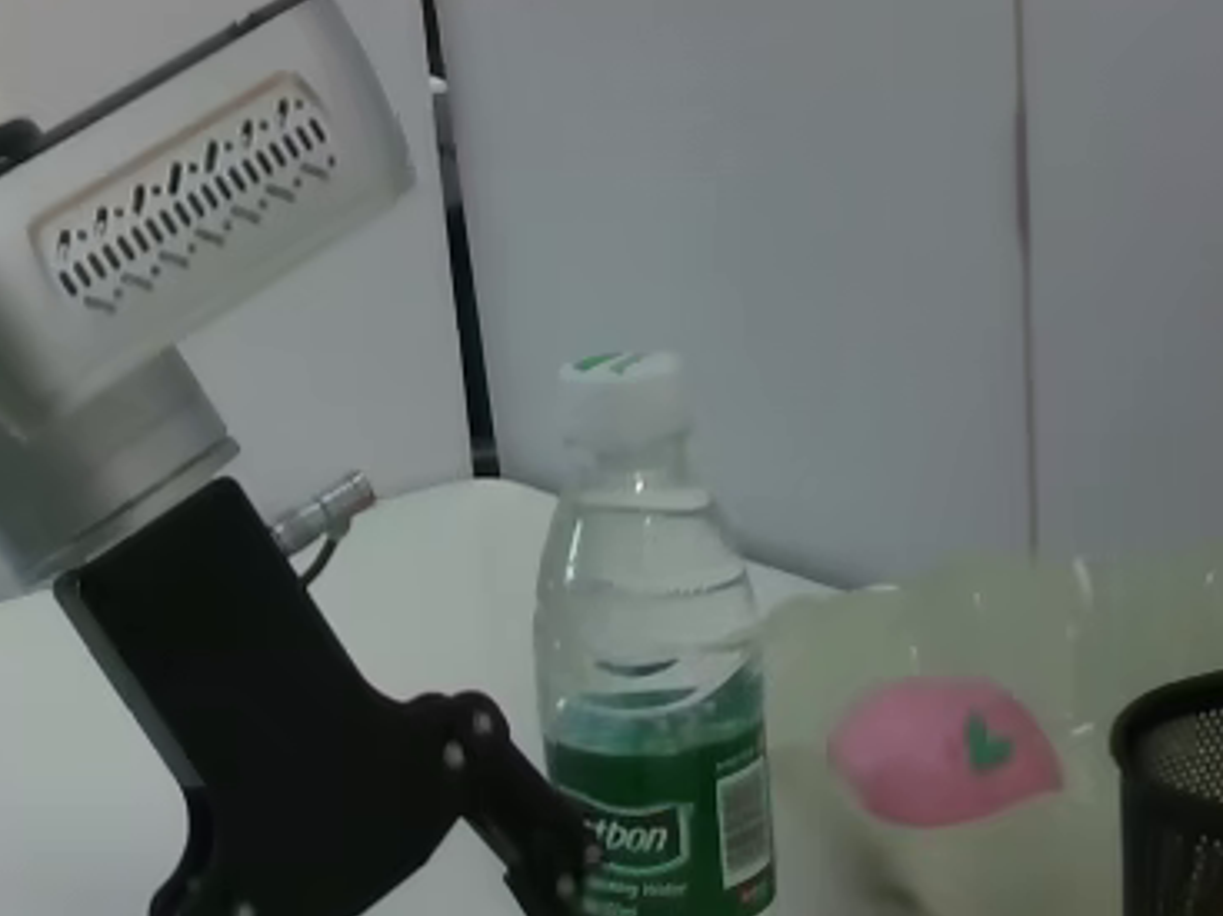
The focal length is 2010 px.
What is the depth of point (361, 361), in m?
1.07
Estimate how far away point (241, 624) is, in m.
0.43
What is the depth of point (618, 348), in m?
0.98
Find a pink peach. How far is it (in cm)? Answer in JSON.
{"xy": [931, 754], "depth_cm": 57.1}
